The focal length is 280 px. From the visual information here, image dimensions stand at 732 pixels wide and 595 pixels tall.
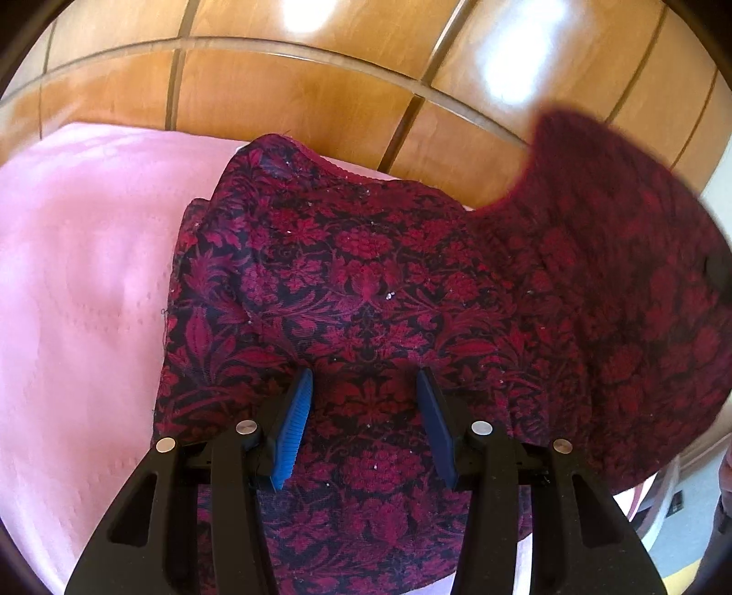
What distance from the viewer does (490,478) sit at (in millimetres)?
56

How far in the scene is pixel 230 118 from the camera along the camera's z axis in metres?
0.370

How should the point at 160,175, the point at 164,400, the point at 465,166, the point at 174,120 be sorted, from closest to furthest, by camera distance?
the point at 164,400 < the point at 160,175 < the point at 174,120 < the point at 465,166

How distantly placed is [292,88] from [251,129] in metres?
0.103

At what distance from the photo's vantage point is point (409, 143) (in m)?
0.452

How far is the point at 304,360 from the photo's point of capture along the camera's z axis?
131mm

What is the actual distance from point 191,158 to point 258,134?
18.6 centimetres

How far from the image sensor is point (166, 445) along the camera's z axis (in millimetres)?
62

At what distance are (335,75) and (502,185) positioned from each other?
1.359 ft

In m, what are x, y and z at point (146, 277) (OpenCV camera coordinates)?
(-0.158, -0.020, 0.157)

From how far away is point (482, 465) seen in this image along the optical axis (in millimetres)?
63

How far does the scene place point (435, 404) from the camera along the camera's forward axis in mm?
93

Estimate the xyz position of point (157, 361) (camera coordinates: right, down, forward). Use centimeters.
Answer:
(-12.3, 3.3, 13.0)

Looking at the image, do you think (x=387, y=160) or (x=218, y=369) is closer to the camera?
(x=218, y=369)

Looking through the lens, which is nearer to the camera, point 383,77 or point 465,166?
point 383,77

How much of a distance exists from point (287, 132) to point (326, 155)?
8.5 cm

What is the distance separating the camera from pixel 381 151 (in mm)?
465
